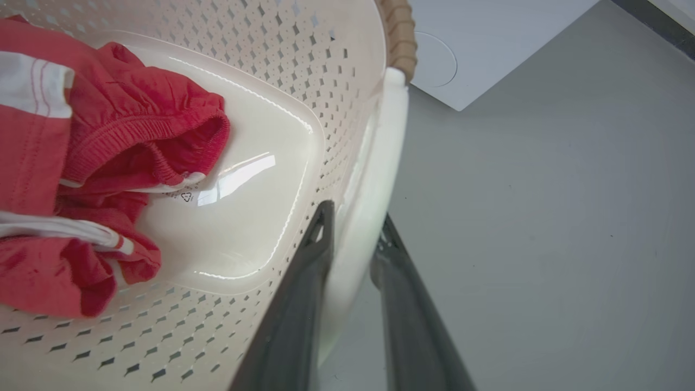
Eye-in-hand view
* **the spot at (435, 219) camera depth:** 48cm
* **the spot at (638, 266) depth:** 50cm
* **range the spot at (638, 266) to the spot at (641, 184):** 18cm
* **d(the spot at (461, 271), the spot at (644, 207)):** 46cm
* **measured depth of the spot at (644, 207):** 54cm
* **Euclidean distance the spot at (435, 219) to the spot at (415, 114):** 20cm
* **the spot at (461, 271) depth from viewpoint:** 46cm
